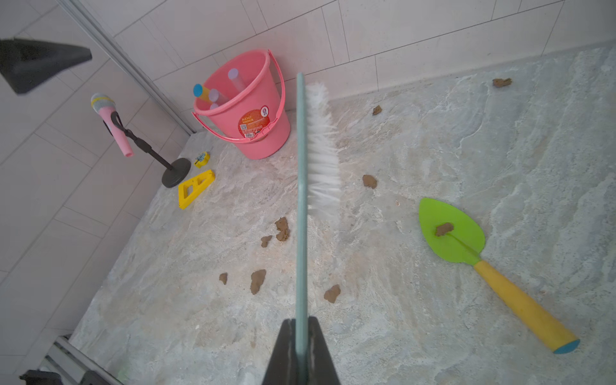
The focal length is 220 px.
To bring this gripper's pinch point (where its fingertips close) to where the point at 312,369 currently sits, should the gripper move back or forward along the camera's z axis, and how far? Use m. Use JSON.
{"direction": "back", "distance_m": 0.030}

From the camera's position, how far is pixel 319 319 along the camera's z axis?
1.126ft

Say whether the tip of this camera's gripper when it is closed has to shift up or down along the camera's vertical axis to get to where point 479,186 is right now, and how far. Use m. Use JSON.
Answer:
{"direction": "up", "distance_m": 0.077}

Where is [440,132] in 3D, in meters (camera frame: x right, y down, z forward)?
(0.276, -0.129, 0.420)

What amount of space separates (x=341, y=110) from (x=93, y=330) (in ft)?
2.678

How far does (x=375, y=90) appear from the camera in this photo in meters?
0.567

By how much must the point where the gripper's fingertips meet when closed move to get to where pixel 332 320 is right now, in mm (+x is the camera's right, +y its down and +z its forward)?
(52, 118, 239)

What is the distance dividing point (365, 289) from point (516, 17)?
555 mm

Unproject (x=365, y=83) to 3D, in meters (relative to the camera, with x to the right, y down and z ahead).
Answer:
(0.176, -0.295, 0.566)

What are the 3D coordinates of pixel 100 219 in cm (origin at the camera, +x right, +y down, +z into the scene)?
(-60.4, 4.2, 66.1)

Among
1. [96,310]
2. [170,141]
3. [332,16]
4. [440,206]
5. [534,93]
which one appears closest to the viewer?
[440,206]

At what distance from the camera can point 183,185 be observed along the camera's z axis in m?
0.672

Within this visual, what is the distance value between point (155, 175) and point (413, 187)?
2.740ft

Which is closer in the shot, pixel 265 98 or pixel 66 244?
pixel 265 98

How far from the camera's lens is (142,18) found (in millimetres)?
567

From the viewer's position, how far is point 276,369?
0.213 ft

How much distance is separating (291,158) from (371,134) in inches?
7.77

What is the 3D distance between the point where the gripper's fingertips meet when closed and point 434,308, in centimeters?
28.2

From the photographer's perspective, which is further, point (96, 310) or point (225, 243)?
point (96, 310)

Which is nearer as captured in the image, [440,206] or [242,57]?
[440,206]

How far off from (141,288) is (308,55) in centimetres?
68.9

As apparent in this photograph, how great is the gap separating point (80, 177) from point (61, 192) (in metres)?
0.056

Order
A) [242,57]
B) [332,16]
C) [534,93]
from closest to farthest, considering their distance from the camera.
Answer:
1. [534,93]
2. [332,16]
3. [242,57]

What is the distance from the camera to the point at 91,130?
2.104 ft

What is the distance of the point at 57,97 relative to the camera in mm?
580

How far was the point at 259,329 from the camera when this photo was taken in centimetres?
37.4

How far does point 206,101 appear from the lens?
0.531 m
